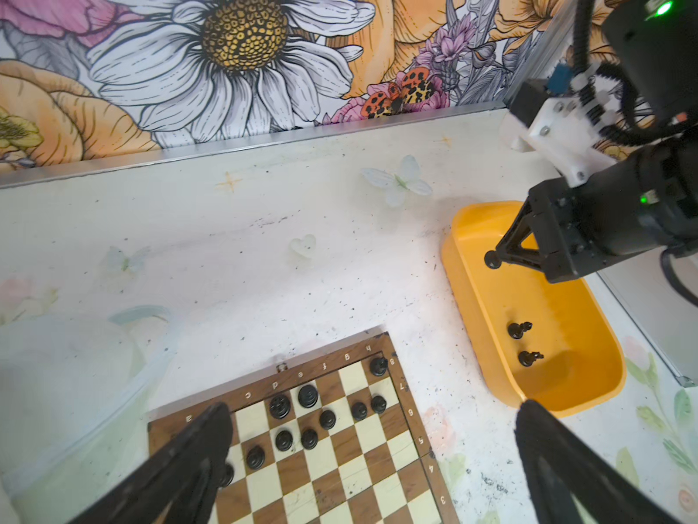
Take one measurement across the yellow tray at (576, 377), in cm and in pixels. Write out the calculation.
Actual size ≈ 16.8 cm
Opposite edges: (466, 329), (586, 285)
Size in pixels = √((586 − 466)² + (329 − 285)²) = 128 px
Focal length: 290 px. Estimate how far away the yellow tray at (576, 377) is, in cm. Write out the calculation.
Distance from the camera = focal length × actual size / size in pixels = 290 × 16.8 / 128 = 38.1 cm
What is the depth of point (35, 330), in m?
0.286
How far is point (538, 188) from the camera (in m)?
0.205
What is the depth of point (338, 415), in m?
0.295
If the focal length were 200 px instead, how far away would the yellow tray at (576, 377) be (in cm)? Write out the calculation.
Distance from the camera = focal length × actual size / size in pixels = 200 × 16.8 / 128 = 26.2 cm
